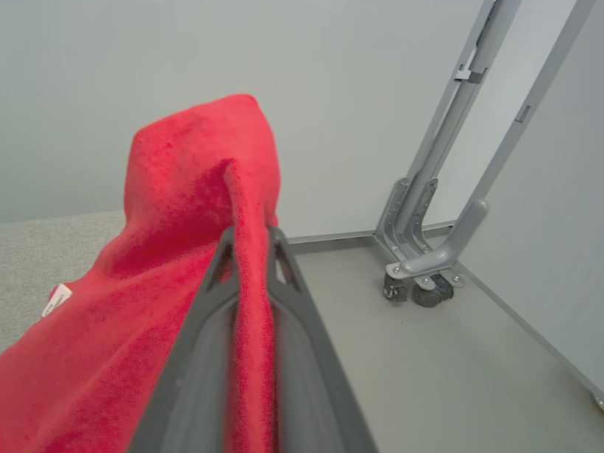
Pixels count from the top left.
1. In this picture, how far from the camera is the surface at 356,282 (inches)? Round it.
35 in
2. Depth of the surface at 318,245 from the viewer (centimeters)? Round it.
98 cm
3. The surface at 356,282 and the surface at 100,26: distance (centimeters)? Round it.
72 cm
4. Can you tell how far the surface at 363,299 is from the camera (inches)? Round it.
33 in
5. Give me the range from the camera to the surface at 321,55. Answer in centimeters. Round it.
66 cm
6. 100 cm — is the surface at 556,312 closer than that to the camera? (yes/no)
Yes
